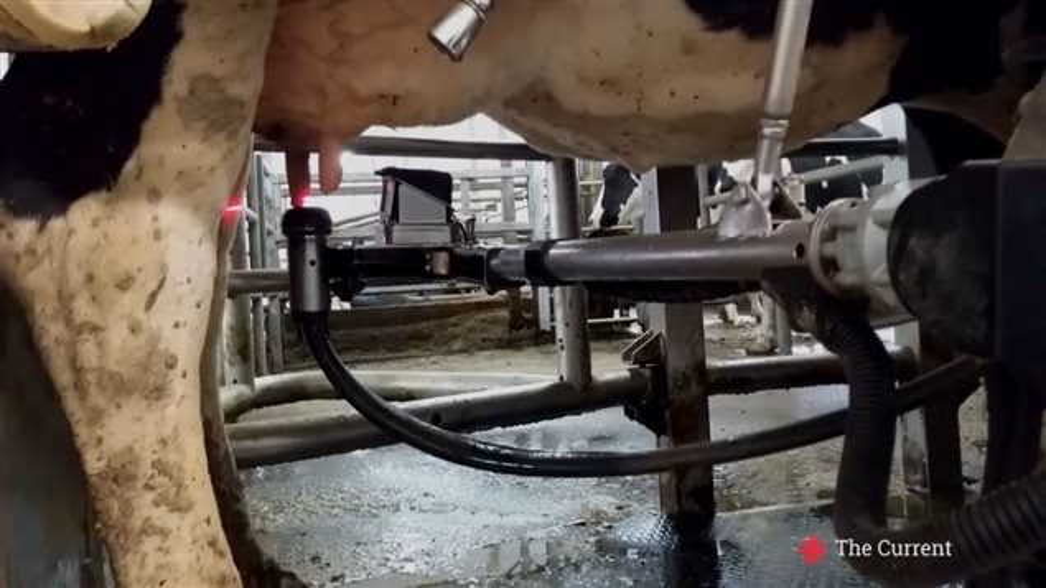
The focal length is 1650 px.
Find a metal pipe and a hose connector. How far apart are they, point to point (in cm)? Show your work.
Metal pipe: pixel (541, 157), depth ≈ 334.0 cm
Hose connector: pixel (860, 249), depth ≈ 185.8 cm
Gap in the image plane ≈ 41.2 cm
Depth gap = 334.0 − 185.8 = 148.2 cm
Straight-line distance = √(gap in the image plane² + depth gap²) = √(41.2² + 148.2²) = 153.8 cm
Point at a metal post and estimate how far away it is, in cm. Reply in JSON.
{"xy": [941, 412], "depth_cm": 317.8}
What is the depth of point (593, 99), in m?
2.497
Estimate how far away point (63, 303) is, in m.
2.085
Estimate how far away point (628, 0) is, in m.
2.376
